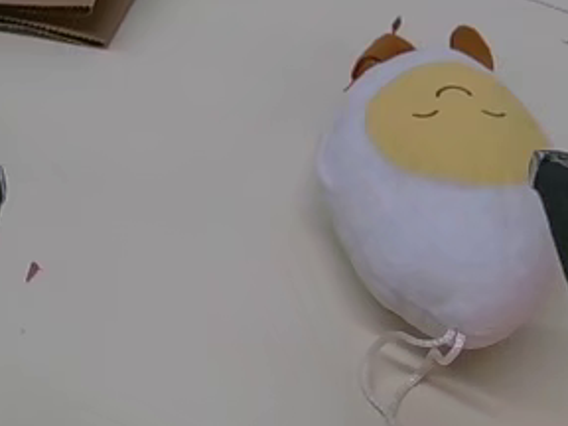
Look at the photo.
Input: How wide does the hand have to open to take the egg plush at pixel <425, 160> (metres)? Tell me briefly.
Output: Maybe 0.06 m.
